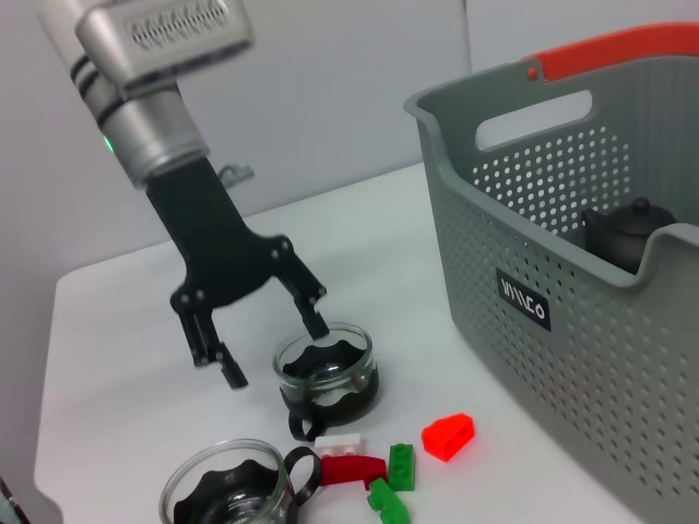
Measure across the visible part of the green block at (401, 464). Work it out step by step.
True size ≈ 3.2 cm
Endpoints: (401, 443), (401, 490)
Apparent size = 490 − 443 = 47 px
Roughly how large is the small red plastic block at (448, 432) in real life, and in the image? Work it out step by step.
True size ≈ 3.6 cm
Endpoints: (428, 452), (466, 416)
Apparent size = √((466 − 428)² + (452 − 416)²) = 52 px
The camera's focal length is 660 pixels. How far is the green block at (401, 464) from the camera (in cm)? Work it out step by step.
Distance = focal length × true size / apparent size = 660 × 3.2 / 47 = 44.9 cm
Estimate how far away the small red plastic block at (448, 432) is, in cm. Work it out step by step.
Distance = focal length × true size / apparent size = 660 × 3.6 / 52 = 45.7 cm
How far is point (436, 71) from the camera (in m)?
0.905
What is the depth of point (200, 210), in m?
0.421
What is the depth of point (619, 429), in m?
0.354
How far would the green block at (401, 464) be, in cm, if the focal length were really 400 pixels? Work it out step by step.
Distance = focal length × true size / apparent size = 400 × 3.2 / 47 = 27.2 cm
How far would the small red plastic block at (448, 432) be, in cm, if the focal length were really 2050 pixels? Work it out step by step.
Distance = focal length × true size / apparent size = 2050 × 3.6 / 52 = 141.9 cm
